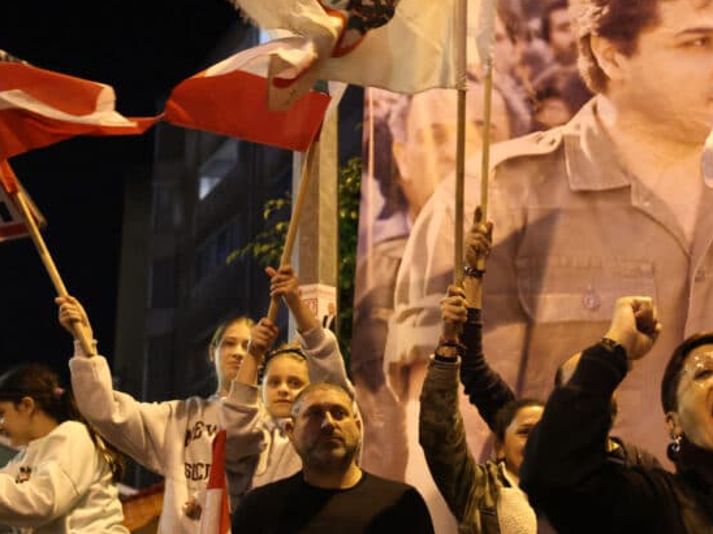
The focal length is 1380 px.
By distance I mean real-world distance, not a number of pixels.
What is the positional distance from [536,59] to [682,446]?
12.8 feet

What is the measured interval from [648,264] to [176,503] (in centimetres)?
263

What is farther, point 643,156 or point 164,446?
point 643,156

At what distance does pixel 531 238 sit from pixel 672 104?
106 centimetres

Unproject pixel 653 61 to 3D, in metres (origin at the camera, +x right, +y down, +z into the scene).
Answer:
(1.54, -1.06, 7.08)

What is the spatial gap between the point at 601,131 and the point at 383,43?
1.91m

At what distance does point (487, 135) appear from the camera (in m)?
5.60

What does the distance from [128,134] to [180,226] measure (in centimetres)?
2650

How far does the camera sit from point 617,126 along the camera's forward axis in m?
6.96

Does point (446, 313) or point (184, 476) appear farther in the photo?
point (184, 476)

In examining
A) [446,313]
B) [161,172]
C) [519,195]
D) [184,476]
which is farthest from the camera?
[161,172]

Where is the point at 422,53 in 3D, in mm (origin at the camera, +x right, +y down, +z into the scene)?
(255, -828, 5351)

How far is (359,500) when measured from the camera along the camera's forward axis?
4520 mm

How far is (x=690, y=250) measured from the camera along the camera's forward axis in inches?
265

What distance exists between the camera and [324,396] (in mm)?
4610

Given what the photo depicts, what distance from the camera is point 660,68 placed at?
7.07 metres

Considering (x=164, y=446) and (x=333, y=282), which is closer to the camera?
(x=164, y=446)

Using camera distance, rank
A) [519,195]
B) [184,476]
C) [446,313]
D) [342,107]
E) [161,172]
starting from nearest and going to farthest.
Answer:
[446,313]
[184,476]
[519,195]
[342,107]
[161,172]

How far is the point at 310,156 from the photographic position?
5.62 metres

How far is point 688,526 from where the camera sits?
10.7 feet

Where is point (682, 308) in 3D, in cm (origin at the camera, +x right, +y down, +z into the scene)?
(159, 20, 664)

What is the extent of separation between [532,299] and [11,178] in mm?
2609

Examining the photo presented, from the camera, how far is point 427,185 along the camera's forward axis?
22.2ft
